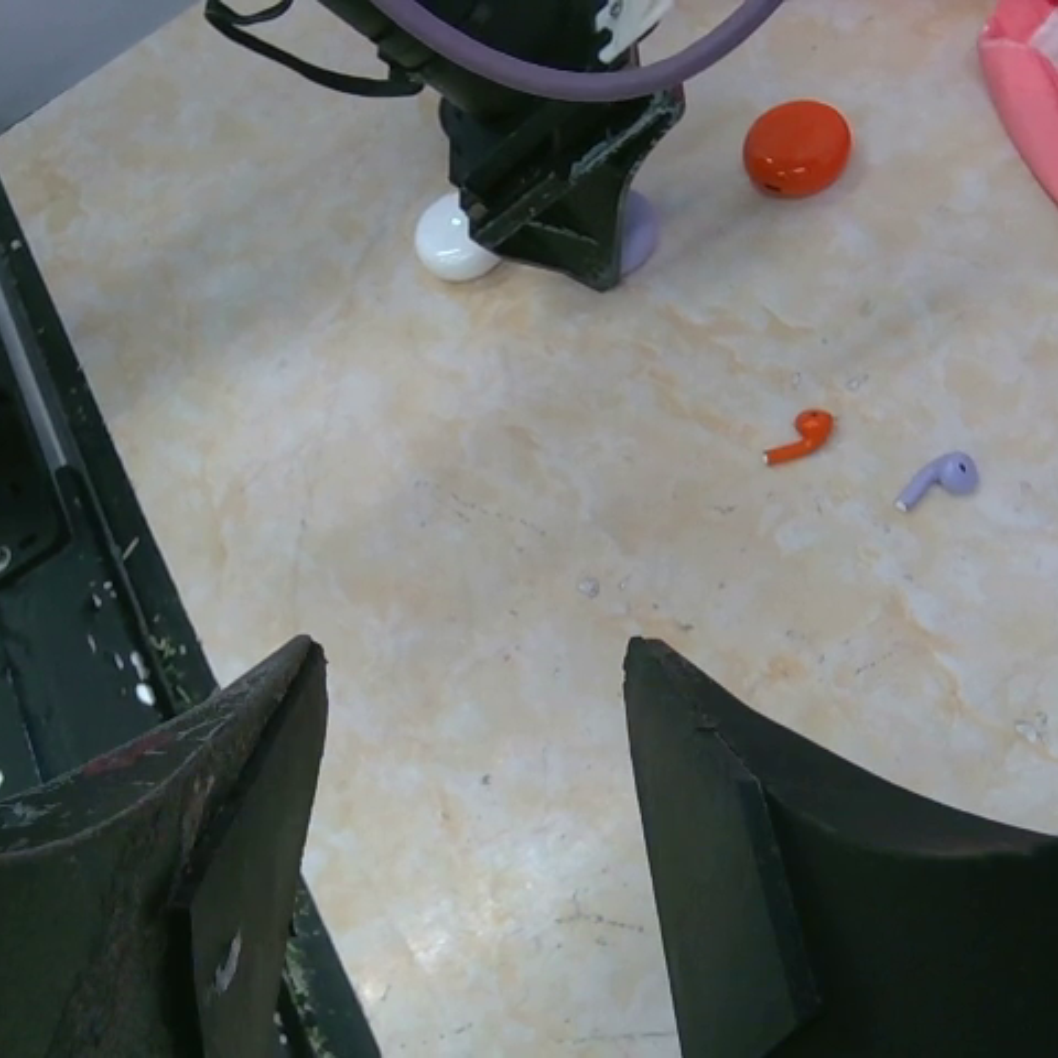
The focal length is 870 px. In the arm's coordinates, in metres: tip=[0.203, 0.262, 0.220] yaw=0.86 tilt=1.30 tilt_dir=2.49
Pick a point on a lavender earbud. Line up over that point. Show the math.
Lavender earbud: at (955, 472)
Spot straight below the gripper: (605, 803)
Offset right in the picture ≈ 0.146 m
Offset up in the picture ≈ 0.119 m
Picture right, in the arm's axes = (cos(yaw), sin(yaw)) = (cos(0.86), sin(0.86)) = (0.652, 0.758)
Picture up, in the arm's axes = (-sin(yaw), cos(yaw)) = (-0.758, 0.652)
Move = offset right × picture right + offset up × picture up = 0.146 × (0.652, 0.758) + 0.119 × (-0.758, 0.652) = (0.005, 0.188) m
Goal = tip + move = (0.203, 0.262) + (0.005, 0.188) = (0.208, 0.450) m
Length of the move = √(0.005² + 0.188²) = 0.188 m
Already lined up (within 0.02 m)? 0.188 ≥ 0.02, so no
